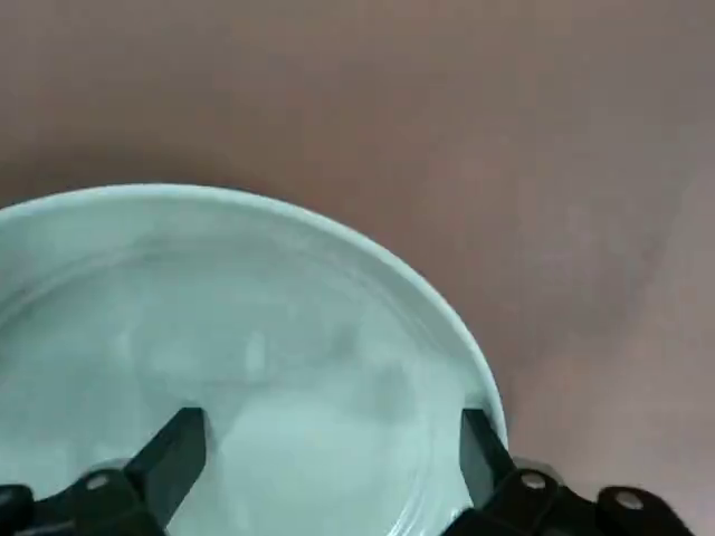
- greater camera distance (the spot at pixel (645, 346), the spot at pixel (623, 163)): The spot at pixel (645, 346).
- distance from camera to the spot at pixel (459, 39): 12.3 centimeters.
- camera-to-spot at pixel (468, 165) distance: 13.4 centimeters.
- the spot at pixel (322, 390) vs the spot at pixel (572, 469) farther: The spot at pixel (572, 469).
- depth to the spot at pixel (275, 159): 12.3 centimeters.
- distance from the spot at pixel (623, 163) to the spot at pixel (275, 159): 11.4 centimeters.
